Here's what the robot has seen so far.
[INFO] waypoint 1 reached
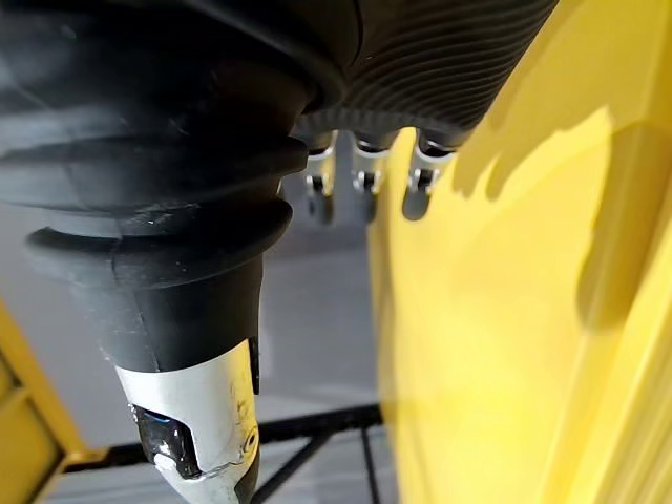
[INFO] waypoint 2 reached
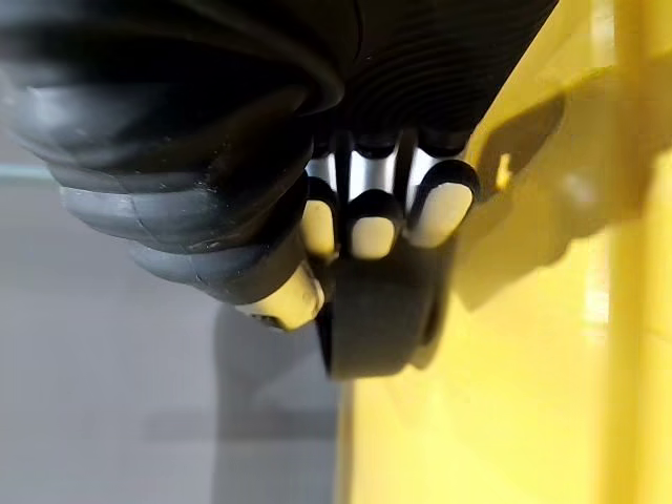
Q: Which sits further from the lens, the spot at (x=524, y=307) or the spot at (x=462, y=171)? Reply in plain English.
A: Probably the spot at (x=524, y=307).
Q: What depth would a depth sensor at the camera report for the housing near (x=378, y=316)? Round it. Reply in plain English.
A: I'd estimate 5 inches.
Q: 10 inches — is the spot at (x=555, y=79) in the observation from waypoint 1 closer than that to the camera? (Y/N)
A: Y.
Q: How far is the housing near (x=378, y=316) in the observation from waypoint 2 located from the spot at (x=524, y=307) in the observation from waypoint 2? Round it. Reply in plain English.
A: Straight line: 2 inches.
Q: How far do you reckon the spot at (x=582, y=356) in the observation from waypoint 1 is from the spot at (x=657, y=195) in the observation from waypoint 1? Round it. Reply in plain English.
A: roughly 2 inches
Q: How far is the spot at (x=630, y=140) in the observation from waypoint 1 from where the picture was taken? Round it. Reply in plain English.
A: 3 inches from the camera.
